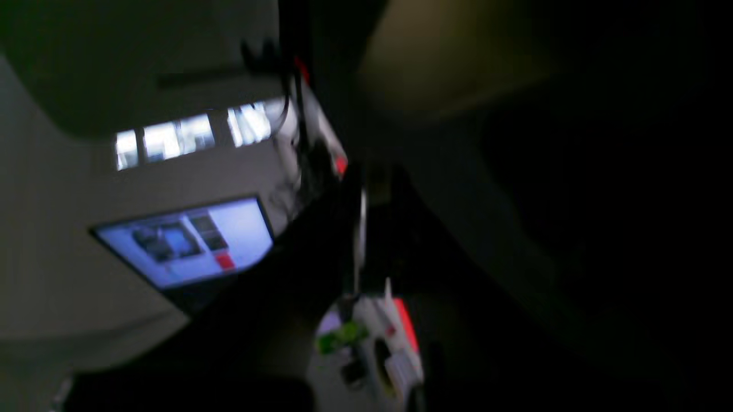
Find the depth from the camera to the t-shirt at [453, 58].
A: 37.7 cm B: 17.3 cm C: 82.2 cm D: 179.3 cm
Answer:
B: 17.3 cm
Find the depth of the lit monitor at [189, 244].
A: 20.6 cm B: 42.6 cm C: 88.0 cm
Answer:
C: 88.0 cm
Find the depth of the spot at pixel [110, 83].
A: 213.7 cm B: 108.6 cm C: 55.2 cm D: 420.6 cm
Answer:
C: 55.2 cm
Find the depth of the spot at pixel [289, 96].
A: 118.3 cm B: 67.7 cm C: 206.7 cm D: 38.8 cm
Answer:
B: 67.7 cm
